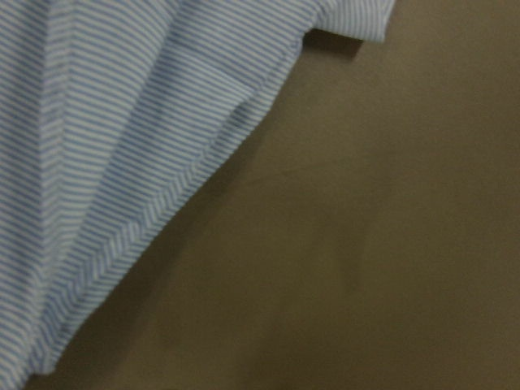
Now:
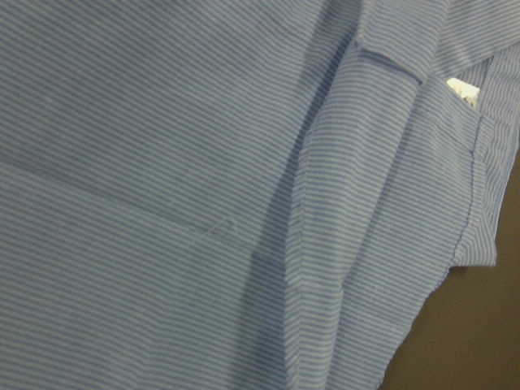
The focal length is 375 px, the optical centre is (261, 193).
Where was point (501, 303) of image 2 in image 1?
[383, 97]
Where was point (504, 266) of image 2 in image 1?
[391, 52]
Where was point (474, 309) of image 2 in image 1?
[347, 97]
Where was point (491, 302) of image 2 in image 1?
[369, 93]
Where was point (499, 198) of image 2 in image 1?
out of view
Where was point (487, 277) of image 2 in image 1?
[366, 60]
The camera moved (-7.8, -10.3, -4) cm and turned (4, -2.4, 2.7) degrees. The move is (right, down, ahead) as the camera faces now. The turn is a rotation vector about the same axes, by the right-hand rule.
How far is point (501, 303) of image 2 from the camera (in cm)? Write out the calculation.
In image 1: (383, 97)
Lens distortion: small
Without the rotation = (383, 97) rotated by (-4, 2.4, -2.7) degrees = (394, 117)
Parallax in y = 117 - 303 = -186 px
Pixels from centre = 117 - 193 = -76 px
Depth = (focal length * move down - pixels from centre * move ahead) / parallax = (375 * (-10.3) - (-76) * (-4)) / (-186) = (-3862.5 - 304) / (-186) = -4166.5 / (-186) = 22.4 cm
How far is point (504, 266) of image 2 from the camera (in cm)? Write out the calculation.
In image 1: (391, 52)
Lens distortion: small
Without the rotation = (391, 52) rotated by (-4, 2.4, -2.7) degrees = (399, 73)
Parallax in y = 73 - 266 = -193 px
Pixels from centre = 73 - 193 = -120 px
Depth = (focal length * move down - pixels from centre * move ahead) / parallax = (375 * (-10.3) - (-120) * (-4)) / (-193) = (-3862.5 - 480) / (-193) = -4342.5 / (-193) = 22.5 cm
